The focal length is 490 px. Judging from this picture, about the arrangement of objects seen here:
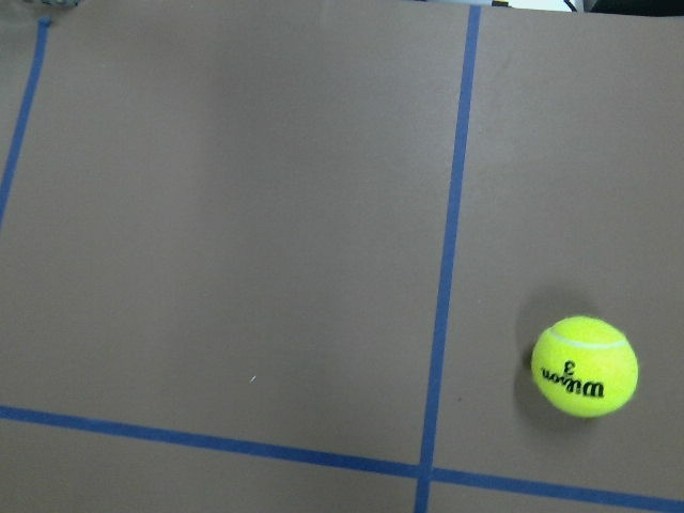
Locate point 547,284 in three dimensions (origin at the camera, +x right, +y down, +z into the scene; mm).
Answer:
(156, 23, 375)

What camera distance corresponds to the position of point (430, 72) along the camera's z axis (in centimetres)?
41.6

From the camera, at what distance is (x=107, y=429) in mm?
373

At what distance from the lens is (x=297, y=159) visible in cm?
40.7

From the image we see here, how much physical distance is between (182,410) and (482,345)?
0.231m

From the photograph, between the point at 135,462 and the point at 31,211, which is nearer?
the point at 135,462

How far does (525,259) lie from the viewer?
1.246 feet

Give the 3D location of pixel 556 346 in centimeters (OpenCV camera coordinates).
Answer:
(15.2, 6.5, 34.9)

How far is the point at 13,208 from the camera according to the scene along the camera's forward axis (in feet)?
1.354

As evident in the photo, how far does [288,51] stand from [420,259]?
0.214 m

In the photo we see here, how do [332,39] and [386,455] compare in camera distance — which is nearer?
[386,455]

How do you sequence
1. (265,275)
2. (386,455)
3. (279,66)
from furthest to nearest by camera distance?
(279,66)
(265,275)
(386,455)

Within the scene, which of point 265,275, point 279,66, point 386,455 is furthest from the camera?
point 279,66

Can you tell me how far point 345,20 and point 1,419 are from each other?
429mm

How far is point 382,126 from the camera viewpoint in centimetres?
40.9

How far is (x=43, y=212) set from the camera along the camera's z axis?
0.410 metres

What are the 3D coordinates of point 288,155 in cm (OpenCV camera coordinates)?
(-4.5, -8.2, 40.8)

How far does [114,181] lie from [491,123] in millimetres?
315

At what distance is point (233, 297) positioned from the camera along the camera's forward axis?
38.7cm

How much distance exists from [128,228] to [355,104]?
21.3 centimetres

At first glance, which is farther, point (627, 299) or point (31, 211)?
point (31, 211)

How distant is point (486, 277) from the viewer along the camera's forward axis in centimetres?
37.9

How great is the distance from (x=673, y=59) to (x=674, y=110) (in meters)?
0.047
